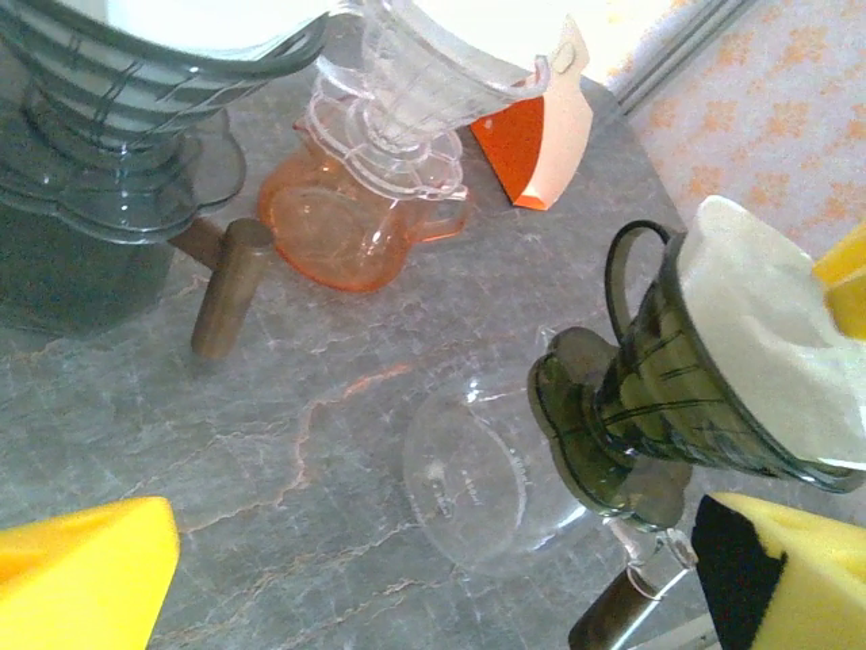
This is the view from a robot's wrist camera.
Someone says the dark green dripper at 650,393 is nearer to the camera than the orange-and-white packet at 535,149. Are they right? Yes.
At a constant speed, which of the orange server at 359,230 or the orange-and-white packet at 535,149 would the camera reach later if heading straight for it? The orange-and-white packet.
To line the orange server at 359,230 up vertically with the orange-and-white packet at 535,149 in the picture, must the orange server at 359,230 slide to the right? Yes.
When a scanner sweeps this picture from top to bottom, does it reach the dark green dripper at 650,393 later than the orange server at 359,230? Yes.
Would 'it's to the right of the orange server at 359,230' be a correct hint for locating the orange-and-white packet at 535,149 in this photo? Yes.
